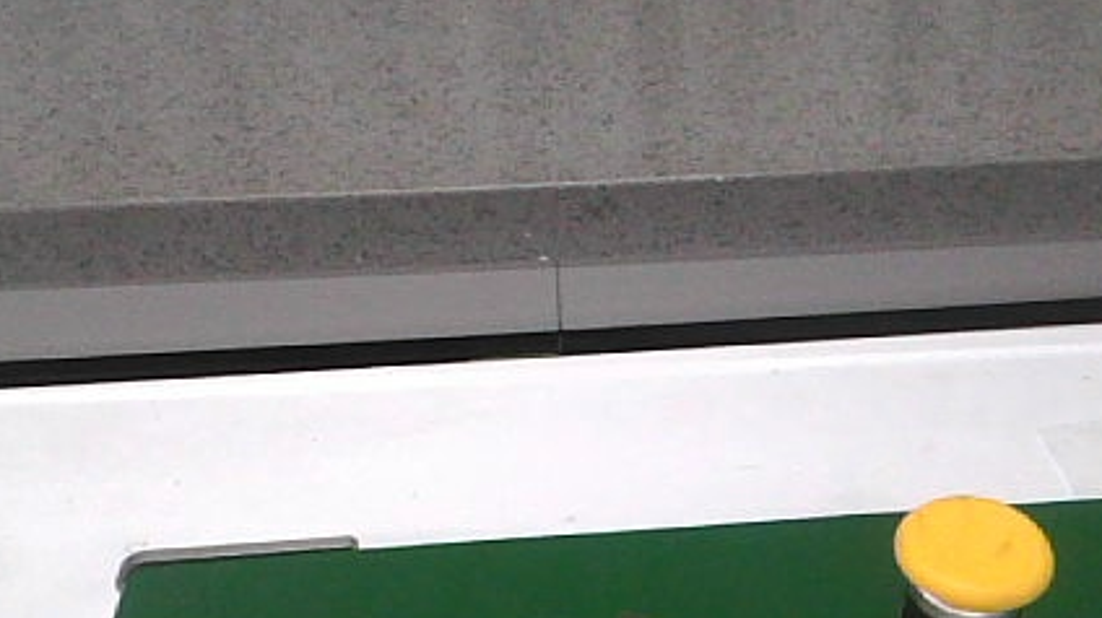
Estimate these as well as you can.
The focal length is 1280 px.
Check whether the width of the yellow round-capped button at column 968, row 549 is under 0.027 m.
No.
How far away does the yellow round-capped button at column 968, row 549 sit from the point where this was shot?
0.328 m.
